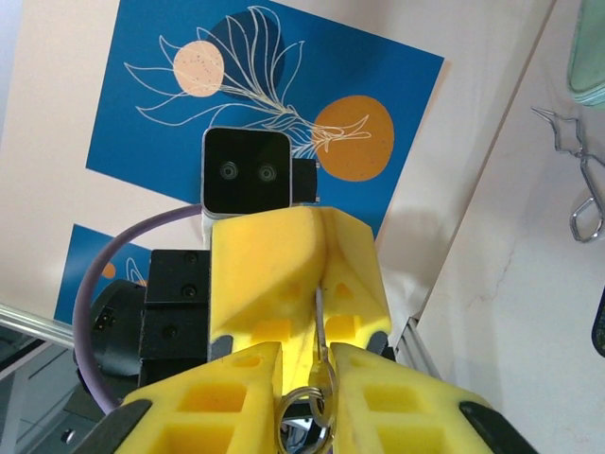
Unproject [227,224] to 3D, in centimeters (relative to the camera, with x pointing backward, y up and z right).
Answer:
(-10.0, 0.0, -1.9)

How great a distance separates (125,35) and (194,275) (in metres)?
0.73

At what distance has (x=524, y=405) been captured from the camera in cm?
37.5

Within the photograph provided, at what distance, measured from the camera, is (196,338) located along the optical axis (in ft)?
0.48

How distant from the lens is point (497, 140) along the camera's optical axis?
25.41 inches

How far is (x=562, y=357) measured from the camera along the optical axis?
1.141 ft

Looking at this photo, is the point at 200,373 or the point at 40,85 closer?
the point at 200,373

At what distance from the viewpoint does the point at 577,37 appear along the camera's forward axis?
33.7cm

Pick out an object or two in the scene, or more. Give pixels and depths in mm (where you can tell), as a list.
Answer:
- key [319,326]: 89 mm
- small ring [304,414]

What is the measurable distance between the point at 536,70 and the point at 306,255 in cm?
68.4

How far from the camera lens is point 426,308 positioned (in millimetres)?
710

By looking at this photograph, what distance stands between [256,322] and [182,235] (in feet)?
2.37

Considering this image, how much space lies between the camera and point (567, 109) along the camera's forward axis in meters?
0.47

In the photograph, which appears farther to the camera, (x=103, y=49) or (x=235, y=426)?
(x=103, y=49)

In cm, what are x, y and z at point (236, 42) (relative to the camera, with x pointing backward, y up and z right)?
(-69.4, 34.5, -11.8)

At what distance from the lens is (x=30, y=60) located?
2.381 feet

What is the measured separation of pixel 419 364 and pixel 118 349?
1.859 feet

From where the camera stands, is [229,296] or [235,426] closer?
[235,426]
